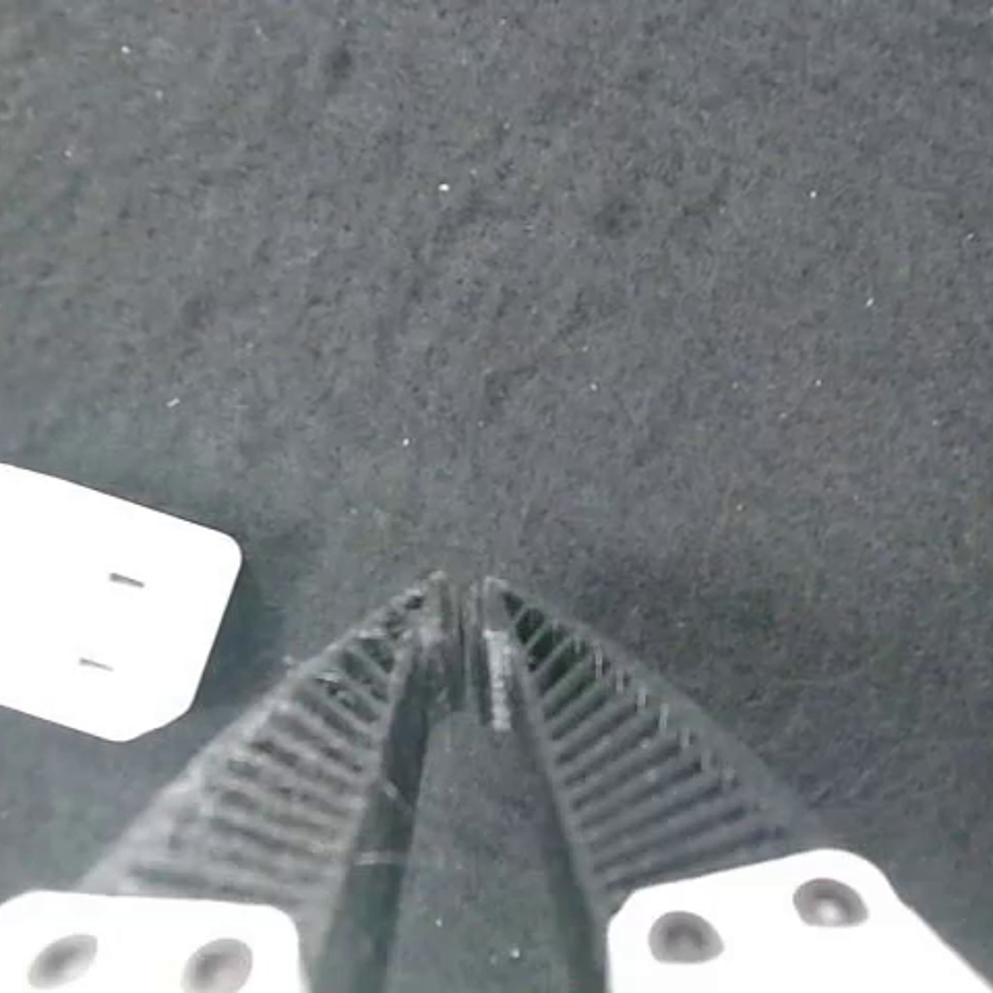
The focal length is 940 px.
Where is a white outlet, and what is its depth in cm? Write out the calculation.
Pixel: (58, 600)
Edges: (1, 703), (72, 484)
Apparent span = sqrt((72 - 1)^2 + (703 - 484)^2) = 230 px
Physical span ≈ 3.1 cm
Depth = focal length * physical span / apparent span = 940 * 3.1 / 230 = 12.7 cm
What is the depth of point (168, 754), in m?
0.143
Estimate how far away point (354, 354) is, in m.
0.147
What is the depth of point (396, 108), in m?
0.149
